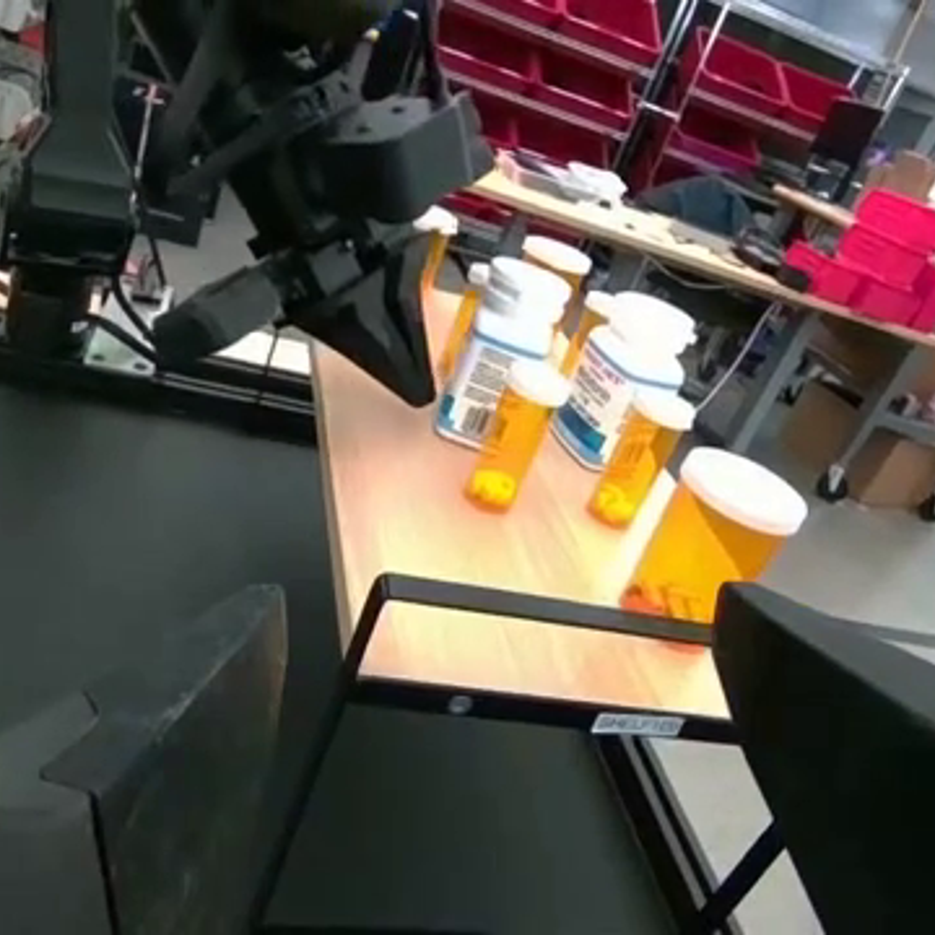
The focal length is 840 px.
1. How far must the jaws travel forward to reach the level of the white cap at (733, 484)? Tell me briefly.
7 inches more.
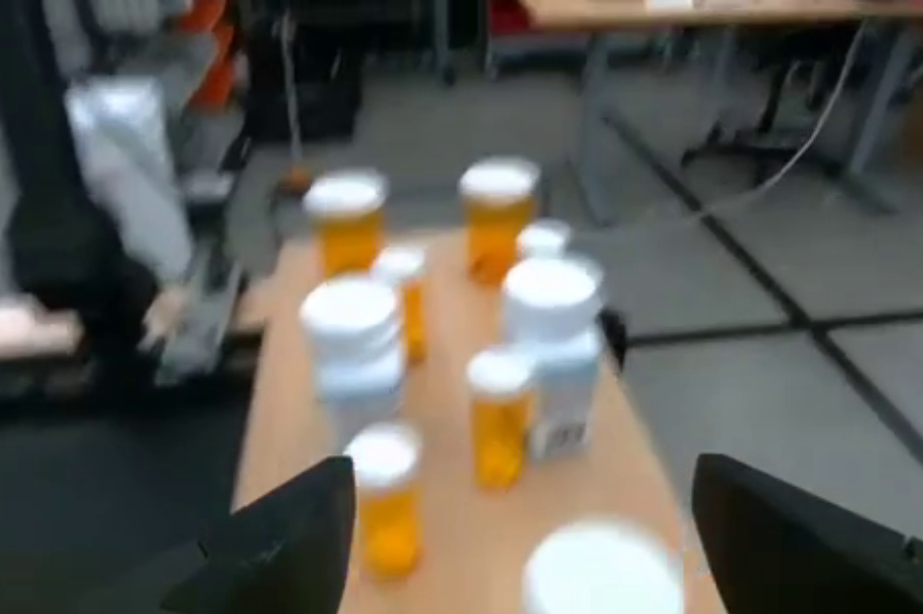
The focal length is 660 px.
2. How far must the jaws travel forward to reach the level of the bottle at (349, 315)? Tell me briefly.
6 inches more.
